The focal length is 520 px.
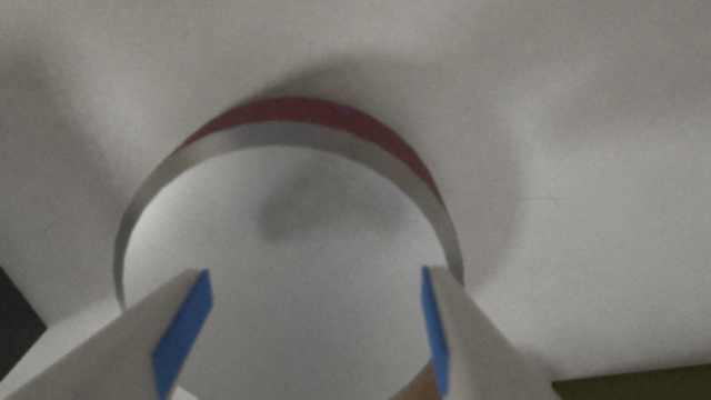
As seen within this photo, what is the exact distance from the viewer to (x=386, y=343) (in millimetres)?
129

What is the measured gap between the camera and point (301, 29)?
0.438 ft

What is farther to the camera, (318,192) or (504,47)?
(504,47)

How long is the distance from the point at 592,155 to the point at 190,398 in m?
0.151

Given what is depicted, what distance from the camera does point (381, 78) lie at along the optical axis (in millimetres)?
138

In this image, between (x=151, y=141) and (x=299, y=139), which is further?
(x=151, y=141)

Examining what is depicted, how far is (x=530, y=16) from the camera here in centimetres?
13.2

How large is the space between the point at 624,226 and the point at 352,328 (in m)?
0.089

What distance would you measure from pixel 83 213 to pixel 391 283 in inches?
3.73

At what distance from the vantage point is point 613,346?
0.172 m

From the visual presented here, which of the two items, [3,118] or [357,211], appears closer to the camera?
[357,211]

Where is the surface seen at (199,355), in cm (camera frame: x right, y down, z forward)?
(-3.9, 3.8, 13.0)

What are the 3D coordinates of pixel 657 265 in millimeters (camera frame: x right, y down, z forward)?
(92, 20, 160)

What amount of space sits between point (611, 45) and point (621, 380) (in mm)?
109

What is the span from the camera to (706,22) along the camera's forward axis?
0.133m

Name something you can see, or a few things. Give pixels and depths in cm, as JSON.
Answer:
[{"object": "can", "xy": [293, 251], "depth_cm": 11.9}]

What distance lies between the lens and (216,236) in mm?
117

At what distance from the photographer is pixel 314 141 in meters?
0.110
